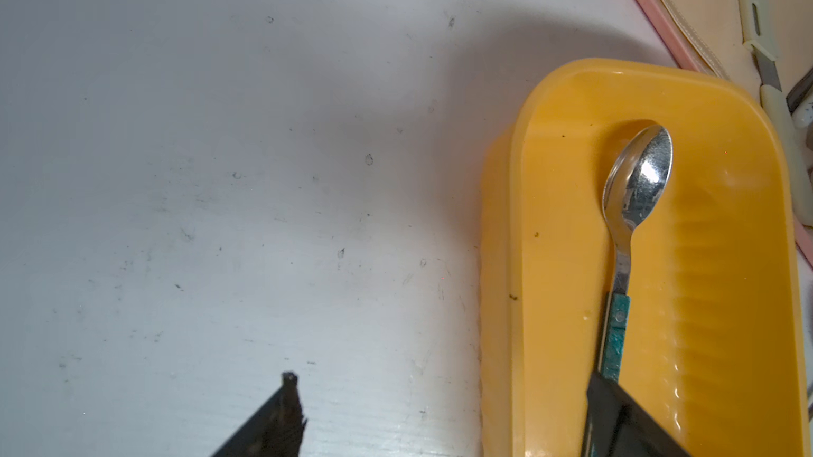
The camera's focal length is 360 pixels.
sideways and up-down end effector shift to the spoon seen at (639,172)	Right: 5 in; up: 0 in
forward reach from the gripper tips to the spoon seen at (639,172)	5 in
